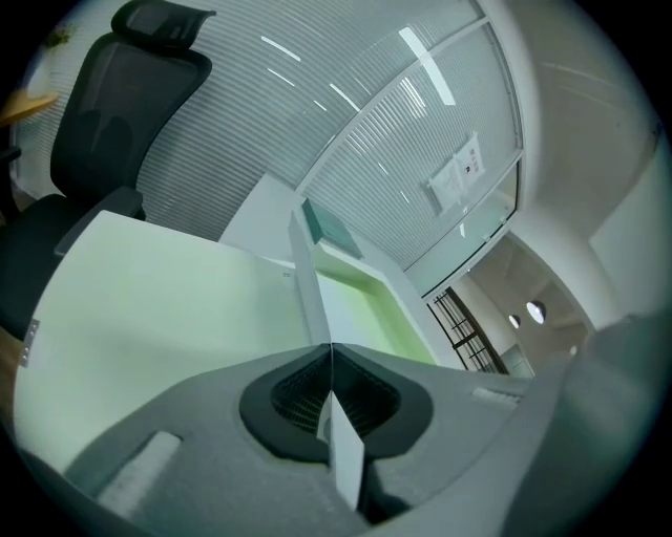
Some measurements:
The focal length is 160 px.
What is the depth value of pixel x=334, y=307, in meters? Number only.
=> 0.260
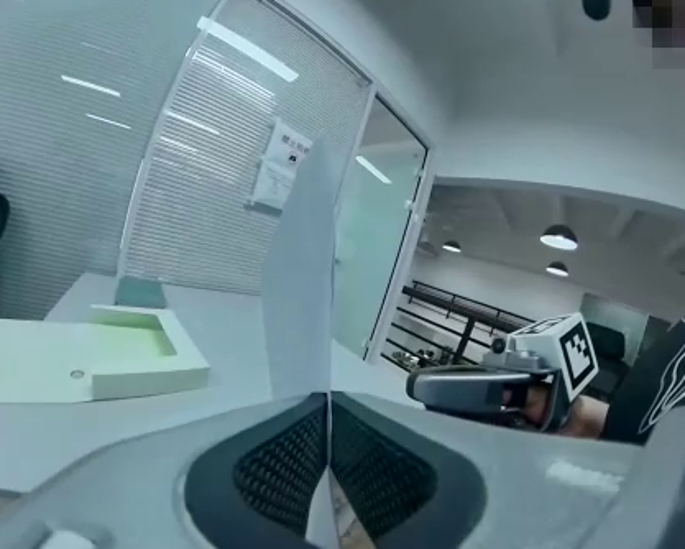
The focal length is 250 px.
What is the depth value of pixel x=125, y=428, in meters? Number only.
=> 0.287
